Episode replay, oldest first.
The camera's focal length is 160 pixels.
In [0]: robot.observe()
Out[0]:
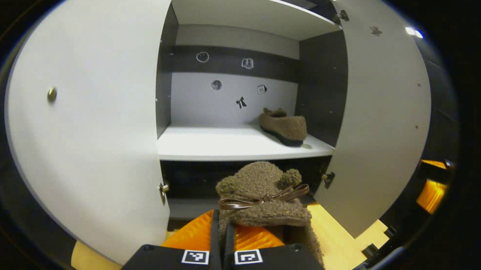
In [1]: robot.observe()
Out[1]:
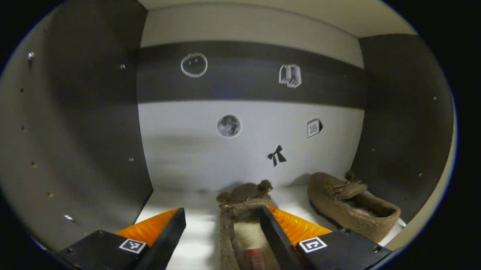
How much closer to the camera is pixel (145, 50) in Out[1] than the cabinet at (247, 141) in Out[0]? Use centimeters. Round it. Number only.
22
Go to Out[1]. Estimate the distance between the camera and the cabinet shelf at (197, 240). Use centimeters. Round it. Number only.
18
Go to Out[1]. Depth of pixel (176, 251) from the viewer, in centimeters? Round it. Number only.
14
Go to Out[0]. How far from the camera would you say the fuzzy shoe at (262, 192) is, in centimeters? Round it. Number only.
14
